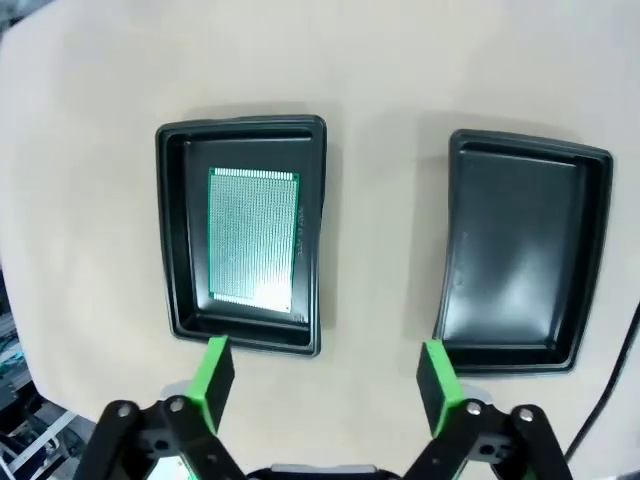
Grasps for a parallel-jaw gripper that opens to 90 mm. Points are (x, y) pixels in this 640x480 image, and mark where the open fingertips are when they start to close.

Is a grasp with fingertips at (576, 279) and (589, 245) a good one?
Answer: No

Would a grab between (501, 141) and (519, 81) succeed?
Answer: No

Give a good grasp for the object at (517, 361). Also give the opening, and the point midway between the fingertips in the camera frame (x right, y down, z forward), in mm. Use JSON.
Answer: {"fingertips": [[419, 249], [470, 248]], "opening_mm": 41, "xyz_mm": [98, 0, 266]}

